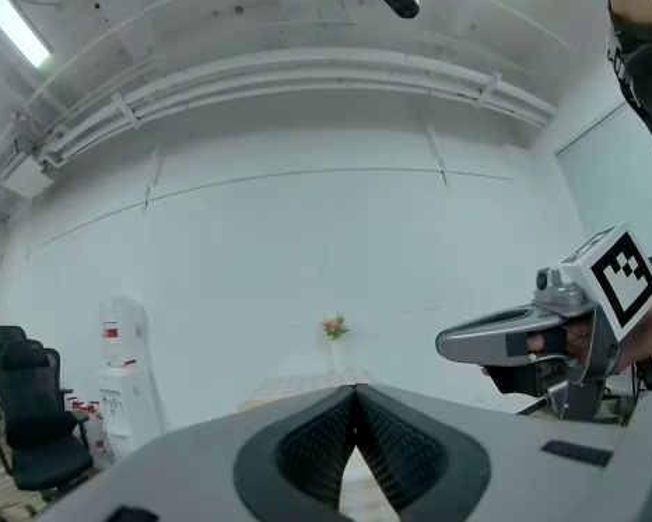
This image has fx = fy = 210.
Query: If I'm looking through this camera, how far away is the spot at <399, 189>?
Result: 1.45 meters.
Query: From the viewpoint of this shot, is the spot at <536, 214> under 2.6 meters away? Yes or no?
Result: Yes.
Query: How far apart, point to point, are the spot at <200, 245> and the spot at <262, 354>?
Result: 0.86 meters.
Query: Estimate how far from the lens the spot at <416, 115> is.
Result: 1.64 meters.
